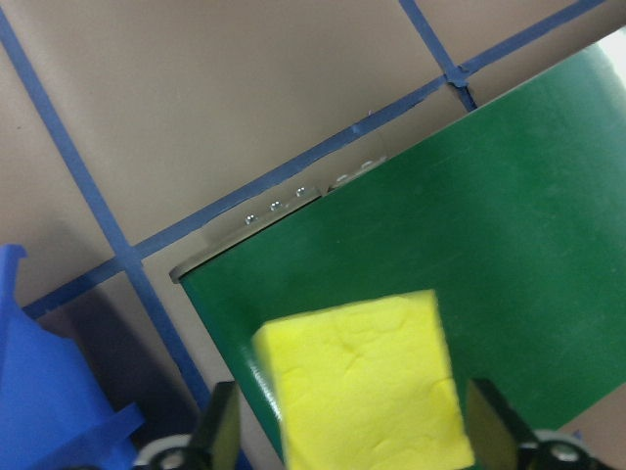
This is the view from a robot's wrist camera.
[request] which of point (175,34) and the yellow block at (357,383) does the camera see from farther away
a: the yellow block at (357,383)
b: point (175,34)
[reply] b: point (175,34)
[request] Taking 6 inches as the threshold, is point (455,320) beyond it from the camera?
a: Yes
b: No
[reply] a: Yes
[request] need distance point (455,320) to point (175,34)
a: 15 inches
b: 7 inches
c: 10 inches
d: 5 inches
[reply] c: 10 inches
